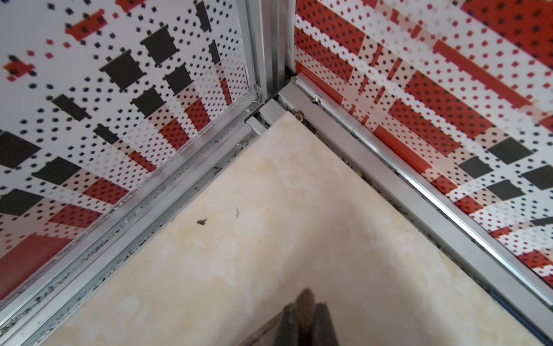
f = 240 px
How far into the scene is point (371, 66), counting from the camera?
8 in

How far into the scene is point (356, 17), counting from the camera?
7 in

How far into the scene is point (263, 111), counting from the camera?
11 in

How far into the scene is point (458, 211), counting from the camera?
9 in

